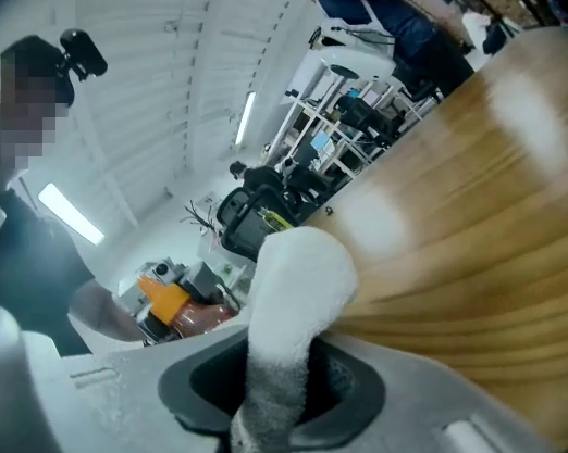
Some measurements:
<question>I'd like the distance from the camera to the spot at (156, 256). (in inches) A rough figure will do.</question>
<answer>90</answer>
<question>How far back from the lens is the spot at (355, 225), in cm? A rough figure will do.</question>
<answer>30</answer>
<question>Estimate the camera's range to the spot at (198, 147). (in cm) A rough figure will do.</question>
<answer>293</answer>
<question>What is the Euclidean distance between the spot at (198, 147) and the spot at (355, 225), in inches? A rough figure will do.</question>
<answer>140</answer>
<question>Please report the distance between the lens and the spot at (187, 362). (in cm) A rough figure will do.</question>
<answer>6</answer>
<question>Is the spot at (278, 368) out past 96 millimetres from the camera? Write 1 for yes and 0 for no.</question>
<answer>0</answer>
